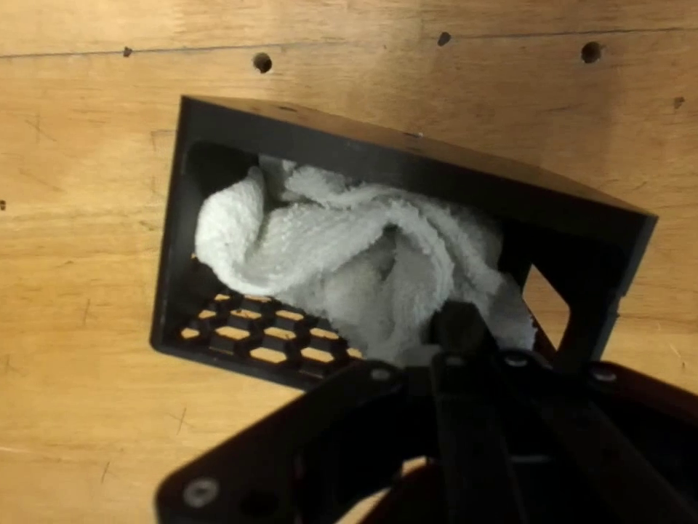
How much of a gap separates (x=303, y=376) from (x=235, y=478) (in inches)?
3.35

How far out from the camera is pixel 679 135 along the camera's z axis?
0.852ft

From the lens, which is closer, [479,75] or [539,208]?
[539,208]

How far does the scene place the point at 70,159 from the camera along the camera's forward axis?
29.3 centimetres

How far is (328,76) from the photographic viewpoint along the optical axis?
0.880 feet

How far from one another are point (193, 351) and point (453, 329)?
0.286 ft

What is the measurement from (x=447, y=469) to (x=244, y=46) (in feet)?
0.792

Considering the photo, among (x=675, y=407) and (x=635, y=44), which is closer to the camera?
(x=675, y=407)

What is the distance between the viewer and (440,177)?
0.146 metres

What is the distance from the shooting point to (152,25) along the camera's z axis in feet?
0.884

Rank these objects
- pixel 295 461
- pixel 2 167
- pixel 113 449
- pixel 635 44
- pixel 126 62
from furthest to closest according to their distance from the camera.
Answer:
pixel 113 449 > pixel 2 167 > pixel 126 62 > pixel 635 44 > pixel 295 461

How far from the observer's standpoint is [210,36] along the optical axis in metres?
0.268

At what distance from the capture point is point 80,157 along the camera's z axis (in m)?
0.292

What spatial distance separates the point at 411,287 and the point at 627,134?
0.562 feet

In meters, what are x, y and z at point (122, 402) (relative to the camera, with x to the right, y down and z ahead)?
(-0.140, 0.087, 0.333)

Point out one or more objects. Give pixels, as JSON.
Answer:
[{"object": "cloth", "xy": [297, 250]}]

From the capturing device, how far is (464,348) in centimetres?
13.4

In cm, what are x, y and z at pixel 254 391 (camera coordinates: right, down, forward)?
(-5.7, 7.8, 32.2)
